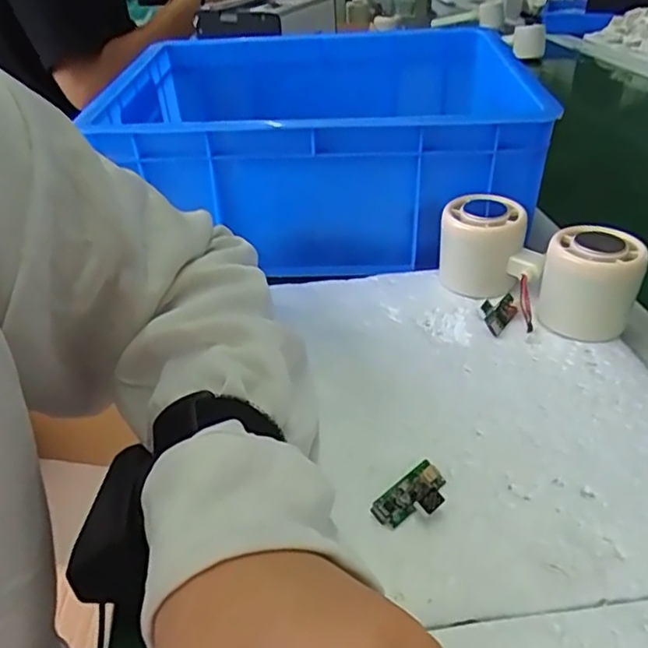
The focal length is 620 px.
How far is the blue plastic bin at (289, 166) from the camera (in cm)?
54.6
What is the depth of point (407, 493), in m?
0.275
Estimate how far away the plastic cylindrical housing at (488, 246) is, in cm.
43.5
